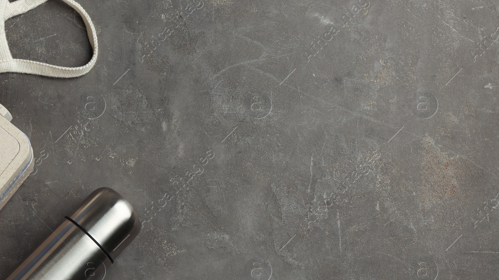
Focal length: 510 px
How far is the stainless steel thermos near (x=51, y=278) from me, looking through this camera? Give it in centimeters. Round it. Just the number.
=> 56
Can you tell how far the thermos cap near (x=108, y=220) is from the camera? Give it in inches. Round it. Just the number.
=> 23
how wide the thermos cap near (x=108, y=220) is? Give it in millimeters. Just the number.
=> 71
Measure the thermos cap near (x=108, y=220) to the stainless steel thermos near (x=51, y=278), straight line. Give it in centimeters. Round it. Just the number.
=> 9
